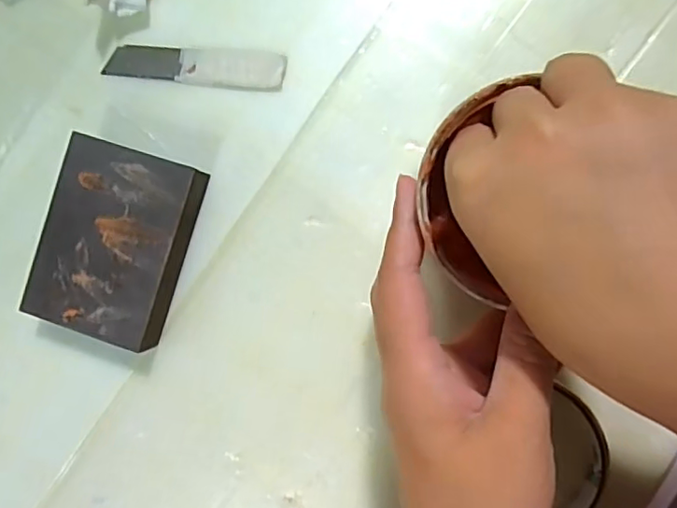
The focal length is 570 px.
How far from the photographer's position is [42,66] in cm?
31.4

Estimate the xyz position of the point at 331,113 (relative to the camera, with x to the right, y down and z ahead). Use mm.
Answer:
(-4, -73, 297)

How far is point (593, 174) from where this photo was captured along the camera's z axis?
0.509 feet

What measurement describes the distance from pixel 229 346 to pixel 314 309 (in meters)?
0.050

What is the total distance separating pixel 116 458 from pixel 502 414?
0.222 metres

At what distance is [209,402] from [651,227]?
9.19 inches

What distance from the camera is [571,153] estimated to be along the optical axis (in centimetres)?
15.7

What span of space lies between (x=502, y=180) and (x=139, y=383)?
232 millimetres

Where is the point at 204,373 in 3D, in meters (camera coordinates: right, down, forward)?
(-0.072, 0.064, 0.307)

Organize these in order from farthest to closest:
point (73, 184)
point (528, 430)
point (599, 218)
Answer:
point (73, 184) → point (528, 430) → point (599, 218)

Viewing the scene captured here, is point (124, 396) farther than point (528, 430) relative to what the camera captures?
Yes

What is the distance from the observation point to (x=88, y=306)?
284mm

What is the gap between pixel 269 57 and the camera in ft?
0.975

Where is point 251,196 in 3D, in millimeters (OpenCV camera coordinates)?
(-46, -31, 303)

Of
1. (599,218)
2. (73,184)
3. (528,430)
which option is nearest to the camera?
(599,218)

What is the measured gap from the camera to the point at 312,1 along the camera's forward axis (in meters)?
0.300

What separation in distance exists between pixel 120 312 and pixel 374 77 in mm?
177

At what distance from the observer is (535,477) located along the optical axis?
0.181 meters

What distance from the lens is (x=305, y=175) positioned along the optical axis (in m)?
0.299

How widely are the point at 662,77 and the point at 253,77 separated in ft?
0.672

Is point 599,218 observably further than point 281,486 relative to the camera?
No

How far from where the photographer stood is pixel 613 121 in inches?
6.14

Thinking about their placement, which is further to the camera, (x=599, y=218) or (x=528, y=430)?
(x=528, y=430)
